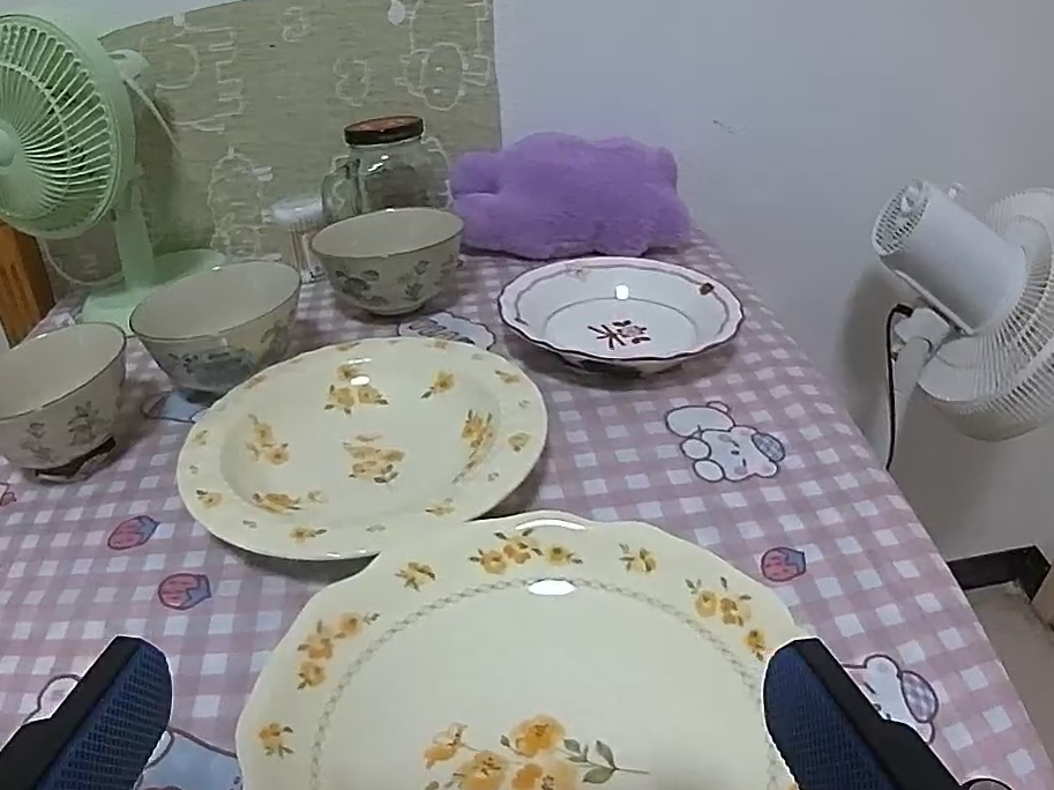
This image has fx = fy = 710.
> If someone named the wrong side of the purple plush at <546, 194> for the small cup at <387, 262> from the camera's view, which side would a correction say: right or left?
left
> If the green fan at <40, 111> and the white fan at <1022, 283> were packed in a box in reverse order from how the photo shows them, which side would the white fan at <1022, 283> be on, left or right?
left
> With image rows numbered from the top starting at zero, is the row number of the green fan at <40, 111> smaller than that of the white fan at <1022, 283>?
yes
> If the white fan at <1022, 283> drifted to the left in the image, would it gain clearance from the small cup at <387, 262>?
no
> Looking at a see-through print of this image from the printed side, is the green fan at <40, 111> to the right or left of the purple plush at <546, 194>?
left
